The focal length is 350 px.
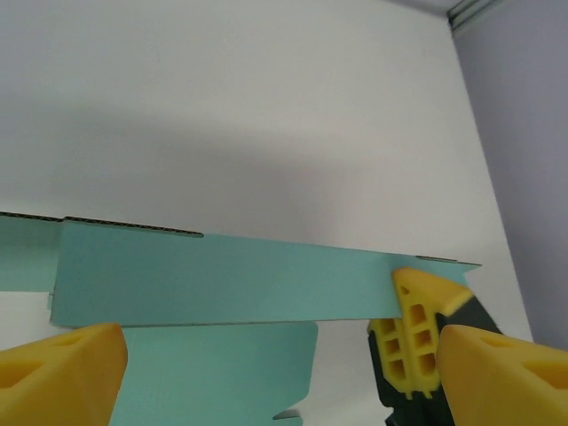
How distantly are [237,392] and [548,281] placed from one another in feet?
1.917

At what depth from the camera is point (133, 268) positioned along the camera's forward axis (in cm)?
12.7

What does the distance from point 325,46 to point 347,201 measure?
208 millimetres

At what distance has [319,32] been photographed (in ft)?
1.497

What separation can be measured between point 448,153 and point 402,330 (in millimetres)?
452

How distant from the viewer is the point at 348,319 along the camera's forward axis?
0.174m

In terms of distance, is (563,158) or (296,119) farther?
(563,158)

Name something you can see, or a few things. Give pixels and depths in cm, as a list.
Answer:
- paper box [223, 284]: 14.4 cm

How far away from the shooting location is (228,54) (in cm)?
37.8

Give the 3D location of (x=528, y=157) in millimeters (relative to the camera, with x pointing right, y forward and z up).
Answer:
(439, 610, 98)

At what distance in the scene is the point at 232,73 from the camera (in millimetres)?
376

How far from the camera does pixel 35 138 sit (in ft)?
0.889

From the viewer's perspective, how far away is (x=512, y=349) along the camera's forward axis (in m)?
0.075

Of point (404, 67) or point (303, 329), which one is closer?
point (303, 329)

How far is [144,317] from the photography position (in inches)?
4.91

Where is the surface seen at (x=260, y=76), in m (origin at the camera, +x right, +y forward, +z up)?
(-0.023, 0.395, 0.155)

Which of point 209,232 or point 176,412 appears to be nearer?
point 176,412

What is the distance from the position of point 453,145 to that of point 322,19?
11.50 inches
